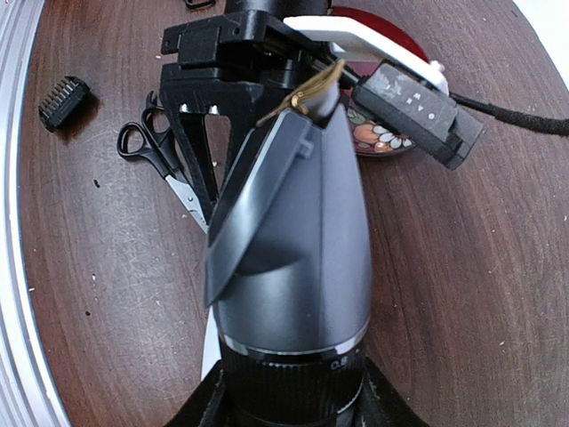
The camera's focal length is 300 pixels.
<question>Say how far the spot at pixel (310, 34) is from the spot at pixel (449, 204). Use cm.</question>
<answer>approx. 18.3 centimetres</answer>
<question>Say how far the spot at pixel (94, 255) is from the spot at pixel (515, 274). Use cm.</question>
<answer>approx. 36.3 centimetres</answer>
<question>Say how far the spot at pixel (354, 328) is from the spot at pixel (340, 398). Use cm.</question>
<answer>approx. 2.0 centimetres</answer>
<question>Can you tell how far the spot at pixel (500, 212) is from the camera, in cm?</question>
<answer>approx. 23.6 centimetres</answer>
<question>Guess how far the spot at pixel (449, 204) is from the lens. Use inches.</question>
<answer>approx. 9.1 inches</answer>
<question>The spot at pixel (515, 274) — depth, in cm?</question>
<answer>approx. 22.7 centimetres</answer>
